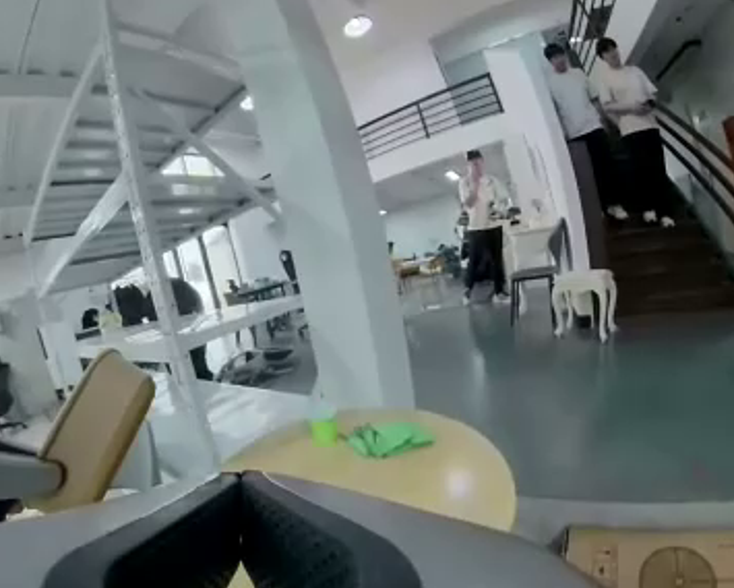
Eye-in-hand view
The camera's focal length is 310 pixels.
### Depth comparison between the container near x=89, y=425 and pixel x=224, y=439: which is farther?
Pixel x=224, y=439.

